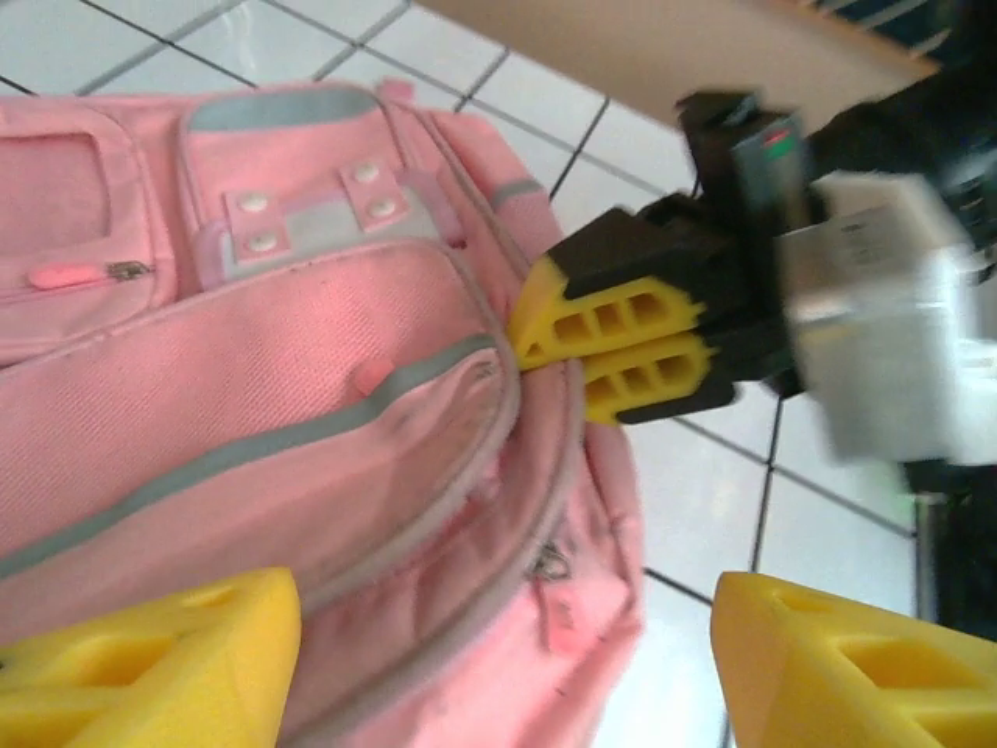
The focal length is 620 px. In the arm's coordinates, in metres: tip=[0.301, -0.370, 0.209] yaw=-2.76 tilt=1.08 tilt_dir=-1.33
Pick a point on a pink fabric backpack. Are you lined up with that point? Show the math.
Pink fabric backpack: at (458, 515)
Where the gripper would land if lowered vertically: (383, 724)
Error right in the image ≈ 0.006 m
Error up in the image ≈ 0.043 m
Image right, in the arm's axes = (cos(yaw), sin(yaw)) = (cos(-2.76), sin(-2.76)) = (-0.928, -0.372)
Image up, in the arm's axes = (-sin(yaw), cos(yaw)) = (0.372, -0.928)
Move = error right × image right + error up × image up = 0.006 × (-0.928, -0.372) + 0.043 × (0.372, -0.928) = (0.010, -0.042) m
New position = tip + move = (0.301, -0.370) + (0.010, -0.042) = (0.311, -0.412) m
Distance to move = √(0.010² + (-0.042)²) = 0.043 m
Lined up (within 0.02 m)? 0.043 ≥ 0.02, so no
